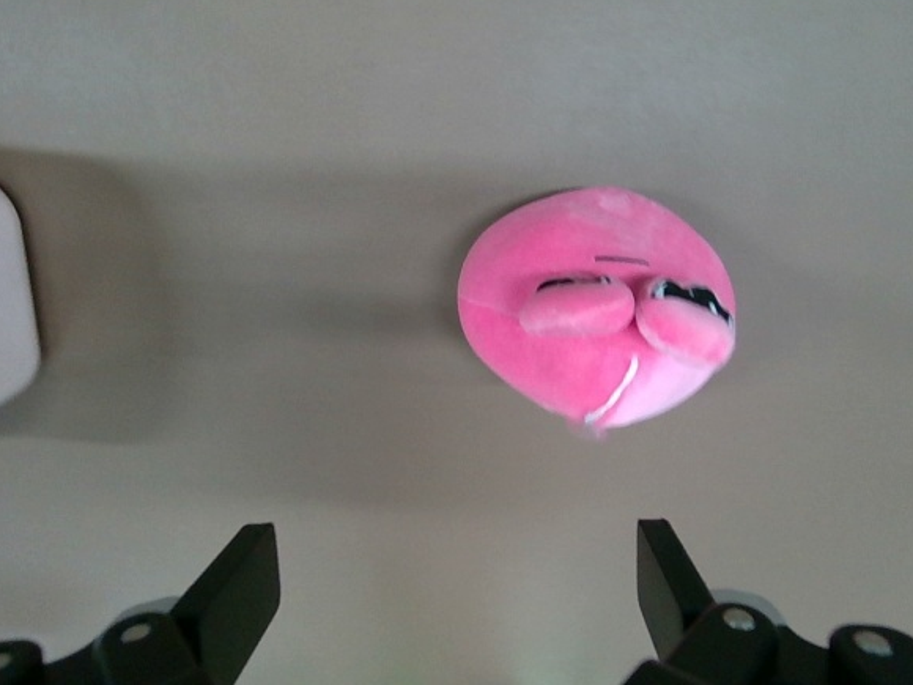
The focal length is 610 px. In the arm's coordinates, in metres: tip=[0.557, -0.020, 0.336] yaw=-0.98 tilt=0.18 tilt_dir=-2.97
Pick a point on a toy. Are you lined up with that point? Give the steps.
Toy: at (597, 303)
Where the gripper would land: (502, 307)
Gap right in the picture ≈ 0.053 m
Gap up in the picture ≈ 0.016 m
Picture right, in the arm's axes = (cos(yaw), sin(yaw)) = (cos(-0.98), sin(-0.98)) = (0.557, -0.830)
Picture up, in the arm's axes = (-sin(yaw), cos(yaw)) = (0.830, 0.557)
Move = gap right × picture right + gap up × picture up = 0.053 × (0.557, -0.830) + 0.016 × (0.830, 0.557) = (0.043, -0.035) m
Target = tip + move = (0.557, -0.020) + (0.043, -0.035) = (0.600, -0.055) m
Length of the move = √(0.043² + (-0.035)²) = 0.055 m
Lined up (within 0.02 m)? 0.055 ≥ 0.02, so no
